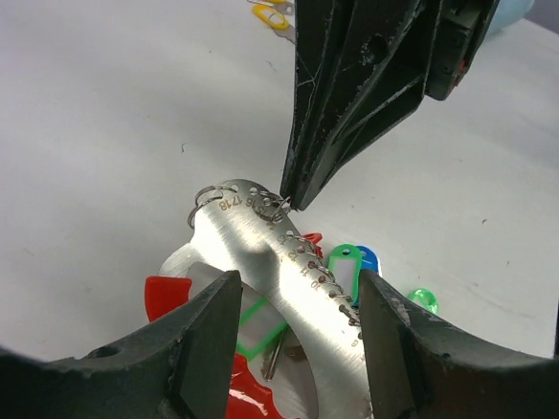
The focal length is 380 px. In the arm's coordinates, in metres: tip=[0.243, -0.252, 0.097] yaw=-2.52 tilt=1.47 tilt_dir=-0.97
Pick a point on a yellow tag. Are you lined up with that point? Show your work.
Yellow tag: pixel (267, 14)
Going straight down, the gripper lands at: (287, 309)
Offset right in the image ≈ -0.023 m
Offset up in the image ≈ 0.350 m
Image right, in the arm's axes = (cos(yaw), sin(yaw)) = (cos(-2.52), sin(-2.52)) = (-0.813, -0.582)
Image up, in the arm's axes = (-sin(yaw), cos(yaw)) = (0.582, -0.813)
Move = offset right × image right + offset up × image up = -0.023 × (-0.813, -0.582) + 0.350 × (0.582, -0.813) = (0.222, -0.271) m
Goal = tip + move = (0.243, -0.252) + (0.222, -0.271) = (0.465, -0.523) m
Length of the move = √(0.222² + (-0.271)²) = 0.350 m
Lined up (within 0.02 m)? 0.350 ≥ 0.02, so no
